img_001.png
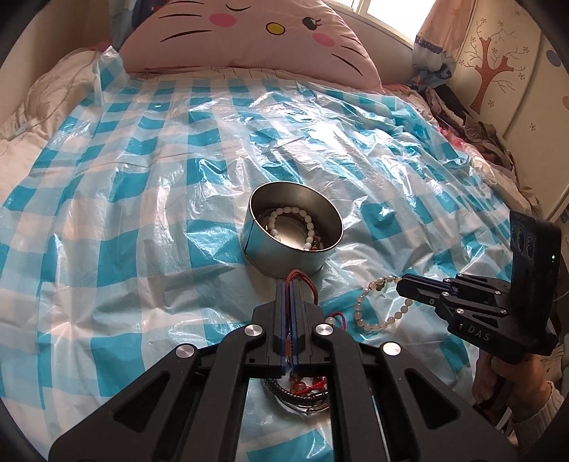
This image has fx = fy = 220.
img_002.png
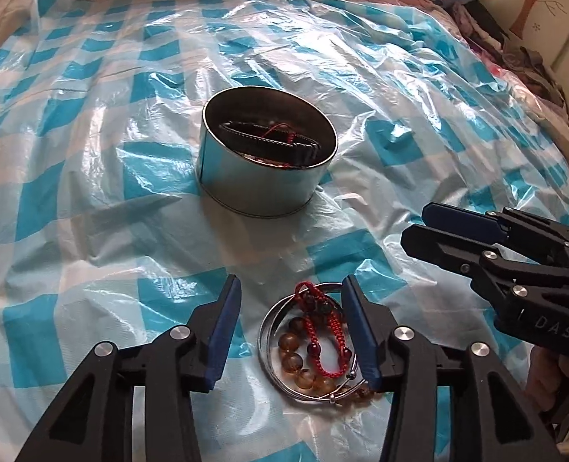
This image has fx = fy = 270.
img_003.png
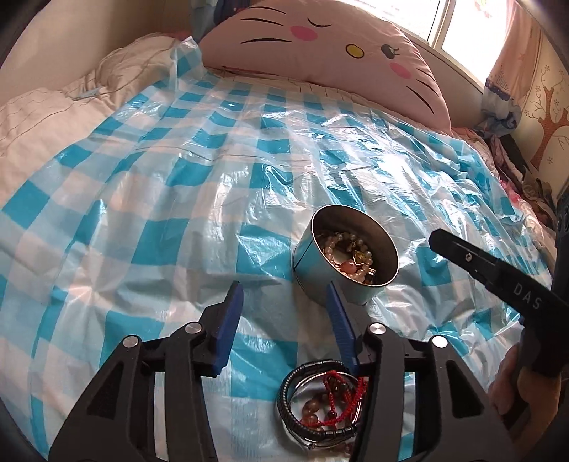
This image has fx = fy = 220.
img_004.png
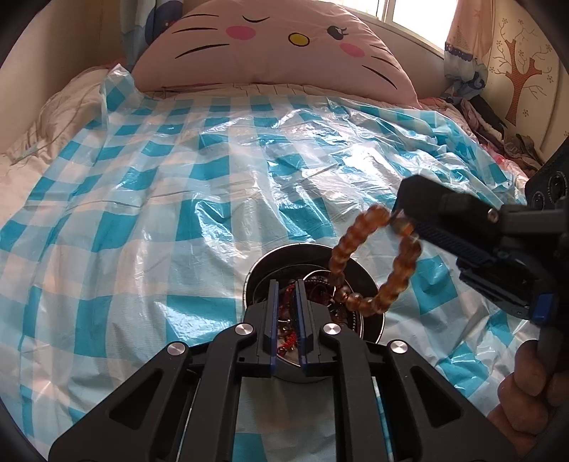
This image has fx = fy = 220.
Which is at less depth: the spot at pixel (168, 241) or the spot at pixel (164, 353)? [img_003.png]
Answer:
The spot at pixel (164, 353)
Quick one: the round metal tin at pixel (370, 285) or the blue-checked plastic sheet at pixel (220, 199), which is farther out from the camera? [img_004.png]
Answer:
The blue-checked plastic sheet
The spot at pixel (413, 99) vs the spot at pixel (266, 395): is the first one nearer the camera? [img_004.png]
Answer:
No
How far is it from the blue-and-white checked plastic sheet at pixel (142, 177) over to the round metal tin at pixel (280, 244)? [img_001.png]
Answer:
21.2 cm
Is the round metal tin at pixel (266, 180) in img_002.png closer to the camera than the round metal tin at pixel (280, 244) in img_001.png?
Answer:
Yes
